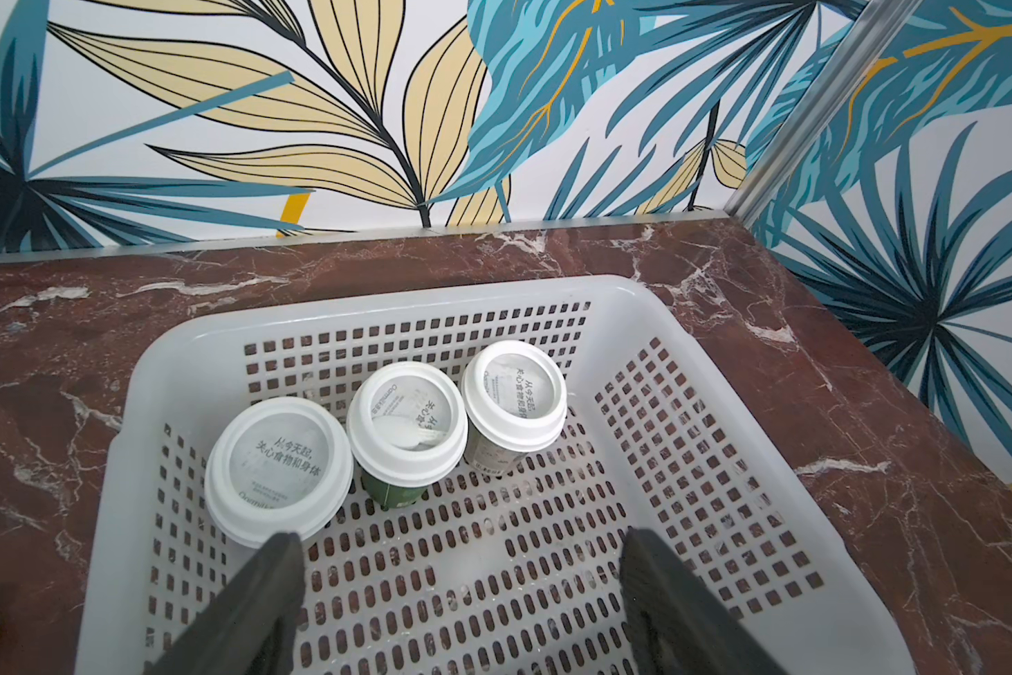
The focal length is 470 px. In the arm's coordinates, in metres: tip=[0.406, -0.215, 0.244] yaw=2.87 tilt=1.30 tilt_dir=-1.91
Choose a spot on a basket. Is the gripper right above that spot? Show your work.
Basket: at (387, 313)
Going straight down, the gripper lands: below the picture
Gap right in the picture ≈ -0.016 m
Gap up in the picture ≈ 0.171 m
Picture right, in the arm's axes = (cos(yaw), sin(yaw)) = (cos(2.87), sin(2.87)) = (-0.963, 0.268)
Picture up, in the arm's axes = (-sin(yaw), cos(yaw)) = (-0.268, -0.963)
Move = gap right · picture right + gap up · picture up = -0.016 · (-0.963, 0.268) + 0.171 · (-0.268, -0.963) = (-0.030, -0.169) m
Target = tip + move = (0.406, -0.215) + (-0.030, -0.169) = (0.376, -0.384) m
Length of the move = √((-0.030)² + (-0.169)²) = 0.172 m
Lined up (within 0.02 m)? 0.172 ≥ 0.02, so no
